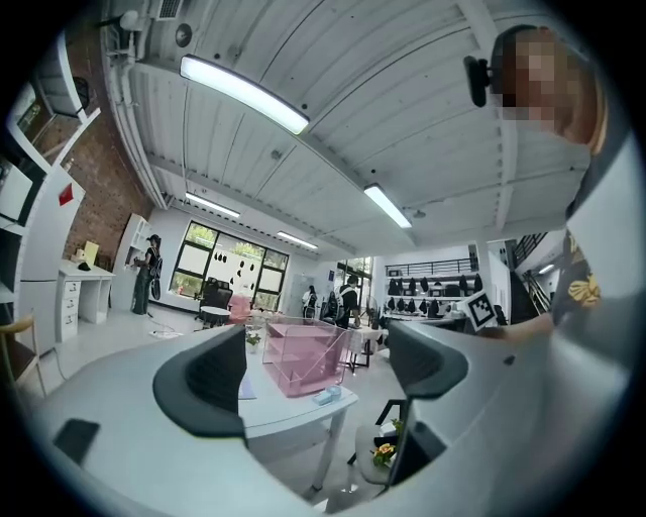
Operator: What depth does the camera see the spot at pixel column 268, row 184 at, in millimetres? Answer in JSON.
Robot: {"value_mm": 2410}
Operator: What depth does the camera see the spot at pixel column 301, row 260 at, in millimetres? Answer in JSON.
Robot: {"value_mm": 5923}
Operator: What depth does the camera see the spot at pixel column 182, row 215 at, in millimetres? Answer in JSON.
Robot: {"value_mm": 3339}
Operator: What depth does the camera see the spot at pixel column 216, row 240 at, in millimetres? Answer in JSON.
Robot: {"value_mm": 4132}
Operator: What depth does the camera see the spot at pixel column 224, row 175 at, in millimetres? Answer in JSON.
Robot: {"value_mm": 2233}
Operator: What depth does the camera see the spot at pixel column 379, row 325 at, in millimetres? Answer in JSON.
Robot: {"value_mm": 2730}
